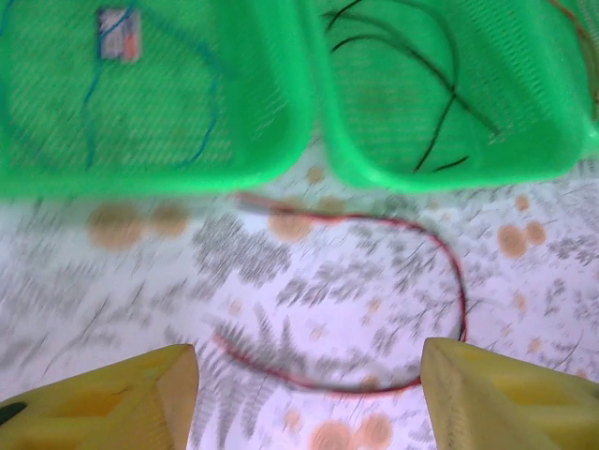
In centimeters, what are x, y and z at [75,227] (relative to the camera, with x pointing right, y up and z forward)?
(-17.7, -0.1, 28.1)

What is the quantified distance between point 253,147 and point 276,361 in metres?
0.182

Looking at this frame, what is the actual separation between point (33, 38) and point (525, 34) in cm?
46.9

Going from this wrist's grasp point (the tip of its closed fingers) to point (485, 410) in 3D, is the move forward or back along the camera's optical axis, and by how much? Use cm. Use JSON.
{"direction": "back", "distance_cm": 3.2}

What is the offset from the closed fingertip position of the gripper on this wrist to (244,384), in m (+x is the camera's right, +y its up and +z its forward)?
(-0.048, -0.092, 0.194)

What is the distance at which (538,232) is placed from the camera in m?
0.428

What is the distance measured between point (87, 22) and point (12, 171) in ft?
0.499

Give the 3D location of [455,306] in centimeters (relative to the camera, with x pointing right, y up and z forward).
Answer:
(15.4, -8.1, 36.6)

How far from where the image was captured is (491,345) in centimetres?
36.6

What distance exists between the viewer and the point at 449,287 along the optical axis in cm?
37.0

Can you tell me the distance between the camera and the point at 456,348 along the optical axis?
8.3 cm

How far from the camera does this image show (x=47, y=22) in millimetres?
314

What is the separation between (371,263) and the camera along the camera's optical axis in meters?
0.350

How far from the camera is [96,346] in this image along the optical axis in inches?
10.43

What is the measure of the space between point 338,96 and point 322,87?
0.044 ft

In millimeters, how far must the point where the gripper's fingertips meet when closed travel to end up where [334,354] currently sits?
237

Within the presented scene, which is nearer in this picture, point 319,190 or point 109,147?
point 109,147

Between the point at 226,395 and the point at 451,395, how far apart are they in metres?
0.245

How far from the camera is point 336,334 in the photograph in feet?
1.054

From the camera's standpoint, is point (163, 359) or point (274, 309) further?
point (274, 309)

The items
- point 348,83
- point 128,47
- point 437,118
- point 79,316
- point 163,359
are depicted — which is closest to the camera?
point 163,359

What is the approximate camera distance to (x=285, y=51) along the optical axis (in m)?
0.271

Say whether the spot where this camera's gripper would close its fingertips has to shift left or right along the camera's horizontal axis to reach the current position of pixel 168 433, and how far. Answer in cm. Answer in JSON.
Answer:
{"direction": "left", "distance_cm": 3.0}

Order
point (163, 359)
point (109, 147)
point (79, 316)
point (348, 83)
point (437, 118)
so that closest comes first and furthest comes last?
point (163, 359) < point (79, 316) < point (109, 147) < point (348, 83) < point (437, 118)

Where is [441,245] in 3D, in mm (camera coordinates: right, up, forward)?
(145, -20, 380)

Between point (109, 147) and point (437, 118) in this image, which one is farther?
point (437, 118)

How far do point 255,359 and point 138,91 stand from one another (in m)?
0.253
